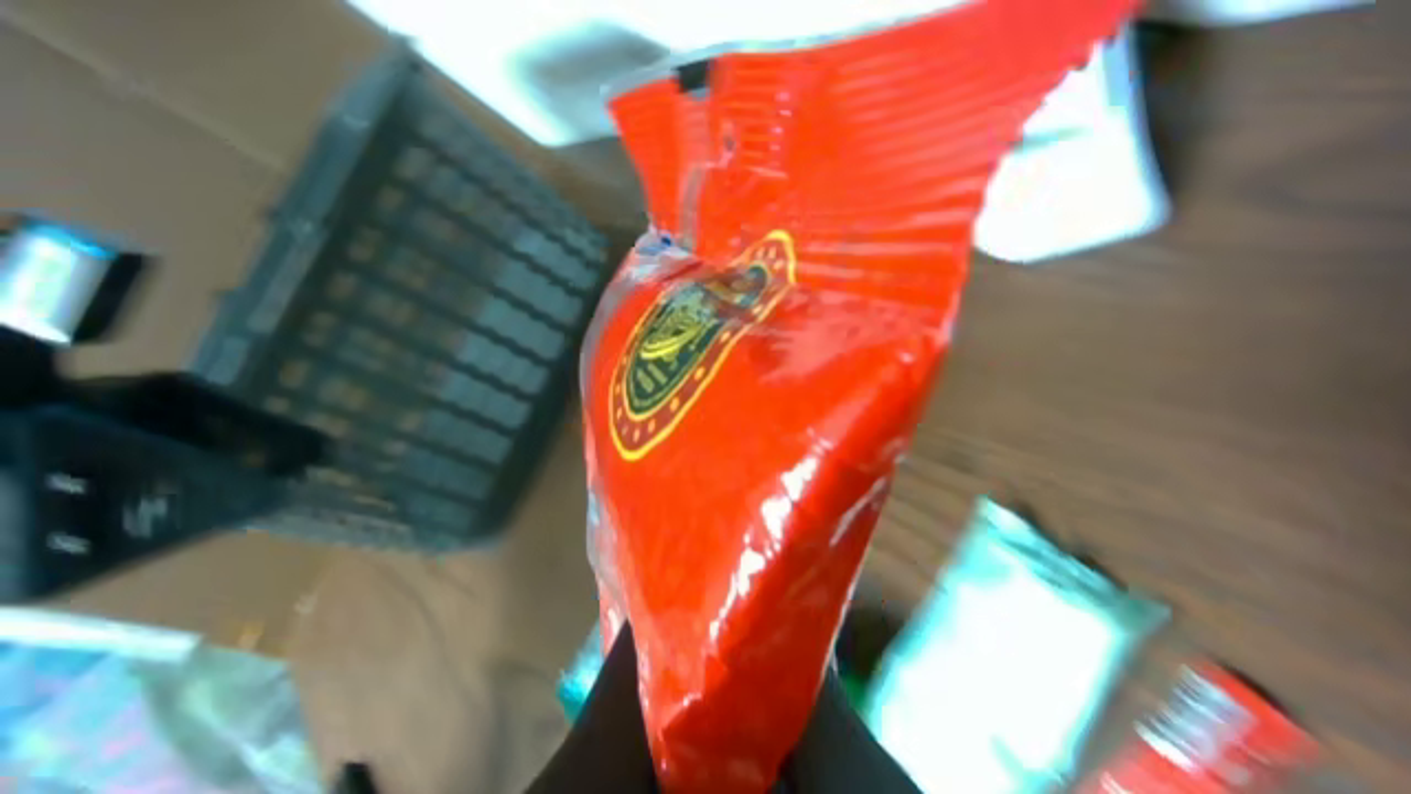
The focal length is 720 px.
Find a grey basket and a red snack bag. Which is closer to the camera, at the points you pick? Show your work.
Grey basket: at (400, 327), depth ≈ 56.9 cm
Red snack bag: at (777, 318), depth ≈ 8.1 cm
Compare the depths: 8.1 < 56.9
Closer to the camera: red snack bag
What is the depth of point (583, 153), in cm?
94.2
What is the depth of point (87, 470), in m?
0.244
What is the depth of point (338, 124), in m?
0.727
